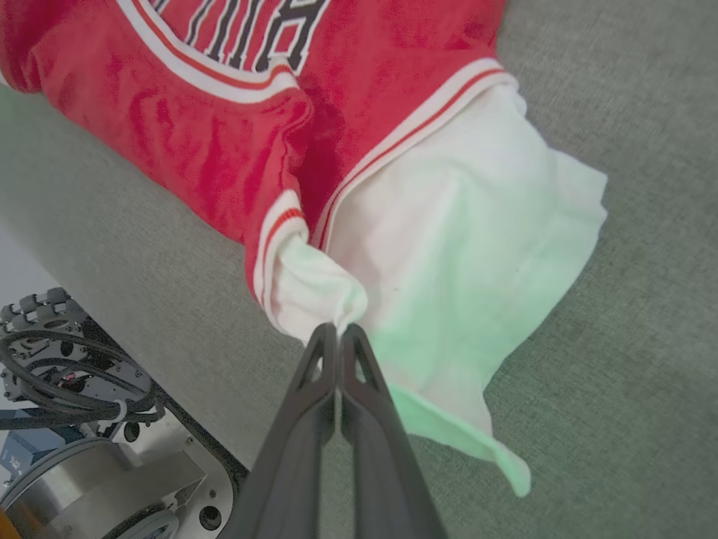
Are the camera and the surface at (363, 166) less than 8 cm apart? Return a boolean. False
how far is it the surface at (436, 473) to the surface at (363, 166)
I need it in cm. 13.0
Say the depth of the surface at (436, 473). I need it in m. 0.150
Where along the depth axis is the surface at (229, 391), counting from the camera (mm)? 186
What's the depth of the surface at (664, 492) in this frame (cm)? 12.7
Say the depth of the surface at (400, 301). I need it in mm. 122
